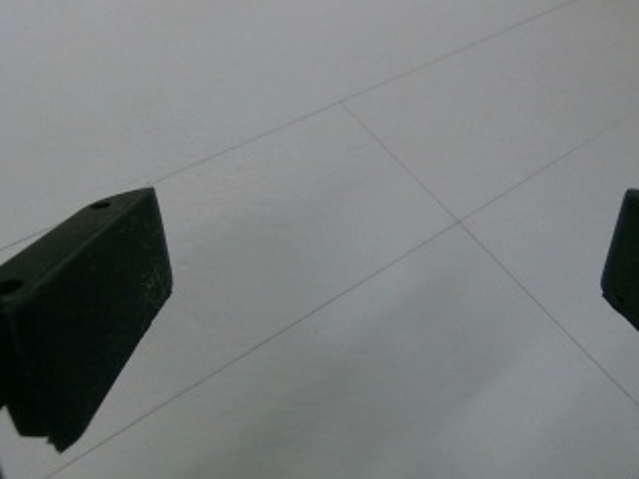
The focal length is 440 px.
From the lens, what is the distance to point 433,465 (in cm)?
13.7

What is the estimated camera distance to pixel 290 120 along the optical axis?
22.4cm

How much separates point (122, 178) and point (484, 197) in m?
0.164

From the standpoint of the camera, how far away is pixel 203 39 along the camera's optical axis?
263 millimetres

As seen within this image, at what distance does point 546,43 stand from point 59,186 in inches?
10.87

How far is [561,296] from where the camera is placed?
168 millimetres

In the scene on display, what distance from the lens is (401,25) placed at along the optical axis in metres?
0.268

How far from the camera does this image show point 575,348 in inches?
6.13

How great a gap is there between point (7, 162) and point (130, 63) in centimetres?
8.3

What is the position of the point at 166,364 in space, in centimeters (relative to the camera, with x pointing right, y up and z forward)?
(-5.3, -4.4, 15.9)

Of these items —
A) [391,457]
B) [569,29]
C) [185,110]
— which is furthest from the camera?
[569,29]

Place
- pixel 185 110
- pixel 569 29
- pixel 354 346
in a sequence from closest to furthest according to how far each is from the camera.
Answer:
pixel 354 346 → pixel 185 110 → pixel 569 29

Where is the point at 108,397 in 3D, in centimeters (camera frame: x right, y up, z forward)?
(-7.1, -5.3, 15.4)

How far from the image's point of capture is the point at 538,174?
0.201m

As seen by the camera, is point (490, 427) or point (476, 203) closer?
point (490, 427)

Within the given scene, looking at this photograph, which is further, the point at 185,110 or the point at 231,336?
the point at 185,110

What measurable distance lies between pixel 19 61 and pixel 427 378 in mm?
268

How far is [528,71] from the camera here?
0.241m

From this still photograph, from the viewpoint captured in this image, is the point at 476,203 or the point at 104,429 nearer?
the point at 104,429

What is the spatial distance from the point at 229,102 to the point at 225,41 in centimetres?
5.4

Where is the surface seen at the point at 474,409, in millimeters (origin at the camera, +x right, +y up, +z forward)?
(53, -58, 146)

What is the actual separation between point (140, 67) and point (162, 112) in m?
0.040

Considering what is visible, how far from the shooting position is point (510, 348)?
15.7 centimetres
